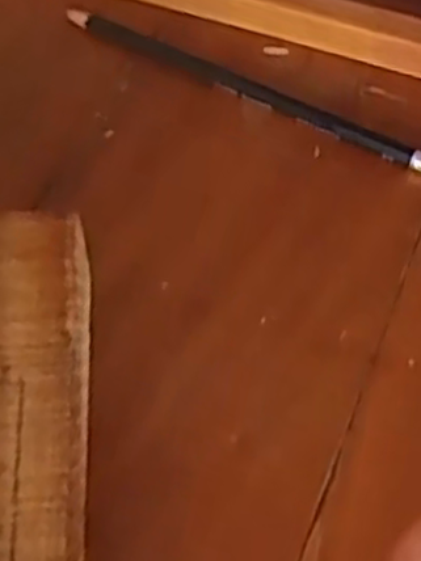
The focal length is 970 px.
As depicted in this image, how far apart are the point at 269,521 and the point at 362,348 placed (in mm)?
67

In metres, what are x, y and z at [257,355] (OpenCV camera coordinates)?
(0.016, 0.025, 0.320)

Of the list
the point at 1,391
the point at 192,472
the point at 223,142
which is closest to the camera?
the point at 1,391

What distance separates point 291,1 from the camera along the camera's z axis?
39.1cm

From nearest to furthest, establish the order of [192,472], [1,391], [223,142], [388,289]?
[1,391]
[192,472]
[388,289]
[223,142]

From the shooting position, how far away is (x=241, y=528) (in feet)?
0.945

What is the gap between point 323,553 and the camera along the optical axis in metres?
0.282

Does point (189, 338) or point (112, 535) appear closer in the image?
point (112, 535)

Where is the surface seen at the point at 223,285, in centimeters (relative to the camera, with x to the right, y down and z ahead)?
(0.5, 0.1, 33.6)

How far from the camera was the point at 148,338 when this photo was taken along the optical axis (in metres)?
0.321

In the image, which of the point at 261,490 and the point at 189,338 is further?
the point at 189,338

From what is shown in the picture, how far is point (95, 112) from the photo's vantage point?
15.01 inches

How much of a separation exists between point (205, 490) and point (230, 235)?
0.311 feet

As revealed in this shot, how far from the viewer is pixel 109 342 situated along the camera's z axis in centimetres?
31.8

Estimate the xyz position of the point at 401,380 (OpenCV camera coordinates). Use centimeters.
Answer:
(6.3, 3.3, 31.5)

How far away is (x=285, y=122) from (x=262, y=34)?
5.2 centimetres

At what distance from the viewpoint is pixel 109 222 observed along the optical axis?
0.351 metres

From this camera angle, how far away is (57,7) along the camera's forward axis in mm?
416

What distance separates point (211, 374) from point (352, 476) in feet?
0.182

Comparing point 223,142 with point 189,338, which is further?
point 223,142

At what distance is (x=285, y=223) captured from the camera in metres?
0.349

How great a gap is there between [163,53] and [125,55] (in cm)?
1.6

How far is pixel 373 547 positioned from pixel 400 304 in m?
0.087
